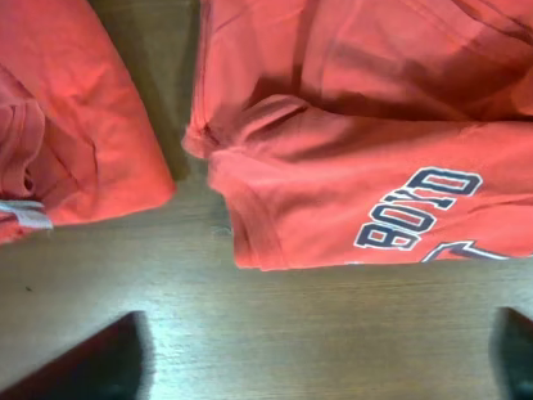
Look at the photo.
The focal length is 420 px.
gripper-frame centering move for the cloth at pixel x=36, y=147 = 21.0 centimeters to the left and 3.6 centimeters down.
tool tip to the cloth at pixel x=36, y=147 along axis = 21.1 centimeters.
